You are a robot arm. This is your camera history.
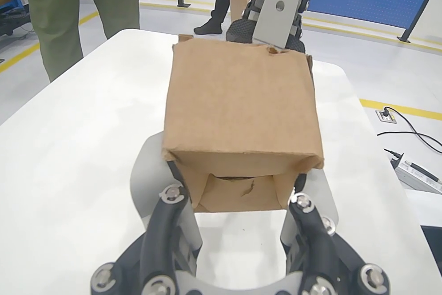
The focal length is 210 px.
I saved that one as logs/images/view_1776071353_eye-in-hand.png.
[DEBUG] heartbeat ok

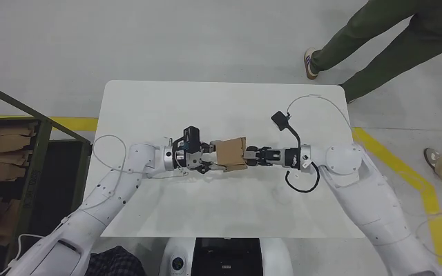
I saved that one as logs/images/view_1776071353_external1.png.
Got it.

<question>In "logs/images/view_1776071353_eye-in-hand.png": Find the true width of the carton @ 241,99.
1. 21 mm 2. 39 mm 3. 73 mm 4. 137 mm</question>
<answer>3</answer>
